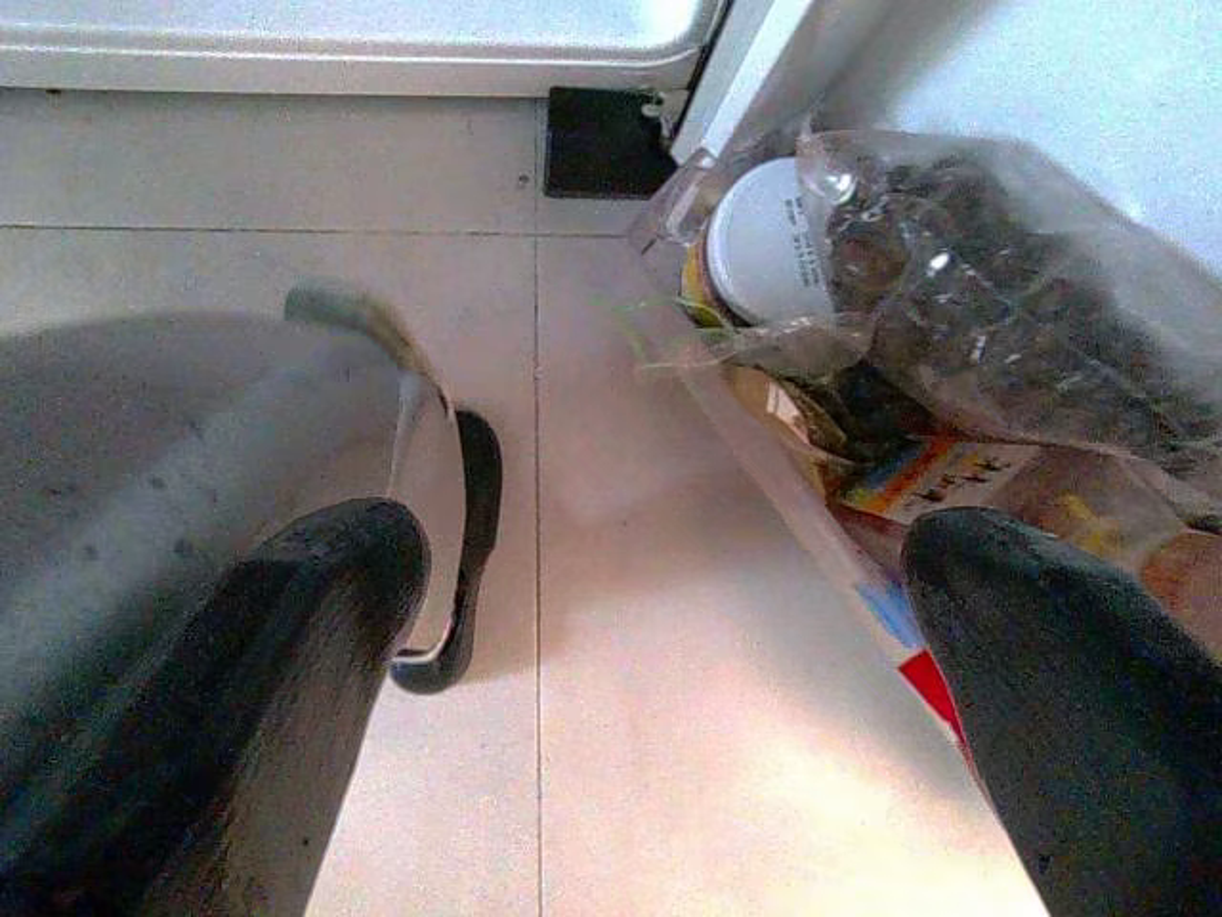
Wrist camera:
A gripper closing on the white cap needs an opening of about 1.7 inches.
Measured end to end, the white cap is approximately 2.6 inches.
